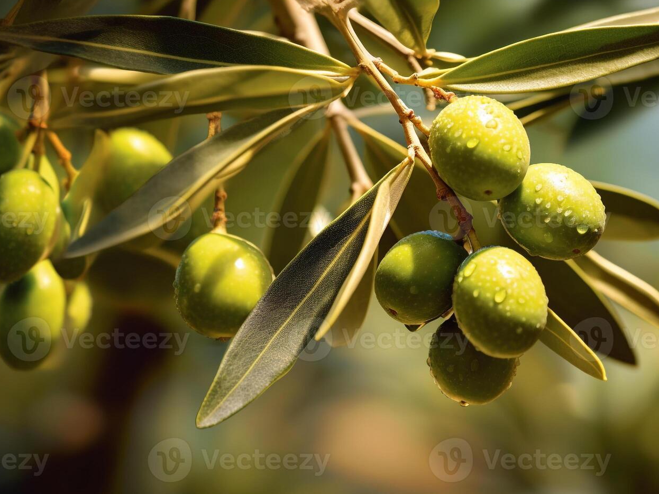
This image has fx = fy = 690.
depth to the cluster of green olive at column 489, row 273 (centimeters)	10.3
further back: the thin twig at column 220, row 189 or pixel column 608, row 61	thin twig at column 220, row 189
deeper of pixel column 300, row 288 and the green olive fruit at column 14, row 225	green olive fruit at column 14, row 225
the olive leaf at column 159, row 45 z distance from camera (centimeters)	12.1
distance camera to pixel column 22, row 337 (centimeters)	15.3
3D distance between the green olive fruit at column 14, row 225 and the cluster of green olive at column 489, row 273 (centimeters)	9.6
